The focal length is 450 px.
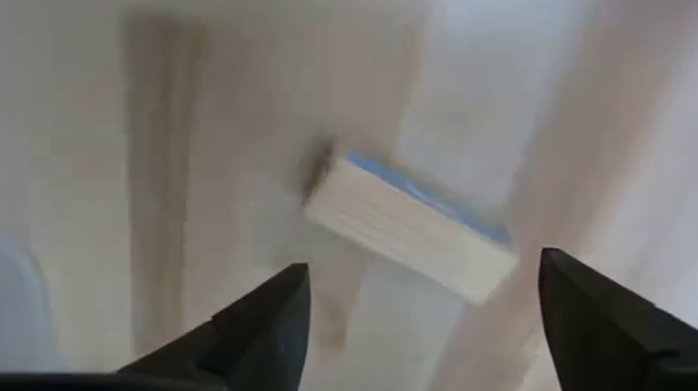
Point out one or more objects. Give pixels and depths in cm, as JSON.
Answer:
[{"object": "pale wood block", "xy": [408, 227], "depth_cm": 15.7}]

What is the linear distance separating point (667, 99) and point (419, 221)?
0.295ft

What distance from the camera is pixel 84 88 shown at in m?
0.138

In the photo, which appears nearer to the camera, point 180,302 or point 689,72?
point 689,72

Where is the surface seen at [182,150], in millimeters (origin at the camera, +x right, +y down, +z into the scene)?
(-54, -15, 148)

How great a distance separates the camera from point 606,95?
141 millimetres

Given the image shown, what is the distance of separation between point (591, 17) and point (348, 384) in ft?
0.559

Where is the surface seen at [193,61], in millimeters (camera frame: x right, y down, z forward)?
(-46, -40, 135)

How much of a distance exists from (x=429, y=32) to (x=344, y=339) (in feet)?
0.408

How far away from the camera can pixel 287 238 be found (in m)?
0.164

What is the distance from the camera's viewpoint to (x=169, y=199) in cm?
15.6

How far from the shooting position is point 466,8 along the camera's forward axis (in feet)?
0.425

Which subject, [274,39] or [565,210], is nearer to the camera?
[274,39]

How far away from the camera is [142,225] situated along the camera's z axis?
6.31 inches

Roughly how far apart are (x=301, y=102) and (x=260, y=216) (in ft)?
0.144

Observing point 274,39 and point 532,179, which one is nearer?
point 274,39

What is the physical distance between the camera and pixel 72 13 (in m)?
0.129

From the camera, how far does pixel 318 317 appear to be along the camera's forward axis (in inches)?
7.12
